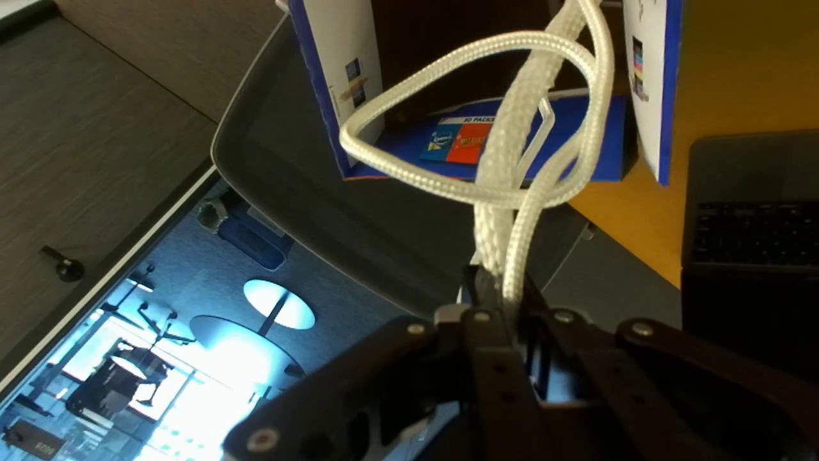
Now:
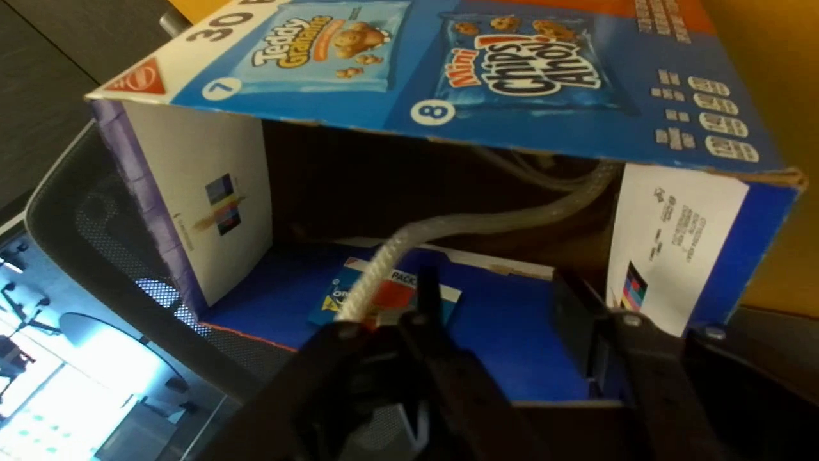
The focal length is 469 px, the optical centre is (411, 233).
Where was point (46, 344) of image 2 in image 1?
[178, 355]
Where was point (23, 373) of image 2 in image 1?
[165, 379]
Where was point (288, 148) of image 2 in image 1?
[388, 46]
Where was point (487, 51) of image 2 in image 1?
out of view
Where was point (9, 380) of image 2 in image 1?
[155, 386]
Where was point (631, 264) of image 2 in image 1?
[633, 37]
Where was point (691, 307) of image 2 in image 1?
[663, 34]
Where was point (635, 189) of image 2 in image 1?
out of view
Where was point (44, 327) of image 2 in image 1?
[176, 338]
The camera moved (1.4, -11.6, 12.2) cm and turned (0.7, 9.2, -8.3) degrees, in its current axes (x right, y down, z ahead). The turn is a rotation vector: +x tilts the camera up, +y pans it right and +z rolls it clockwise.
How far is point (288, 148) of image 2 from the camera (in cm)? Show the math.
Match in image 1: (388, 46)
Lens distortion: small
With the camera's turn undone = (388, 46) rotated by (-0.7, -9.2, 8.3) degrees = (339, 43)
Shift in y = 43 - 148 = -105 px
Pixels from centre = 43 - 233 = -190 px
Depth = (focal length * move down - pixels from centre * move ahead) / shift = (469 * (-11.6) - (-190) * 12.2) / (-105) = (-5440.4 - (-2318)) / (-105) = -3122.4 / (-105) = 29.7 cm
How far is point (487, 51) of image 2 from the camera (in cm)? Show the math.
Match in image 1: out of view, so can't triangulate
Depth: about 18.5 cm
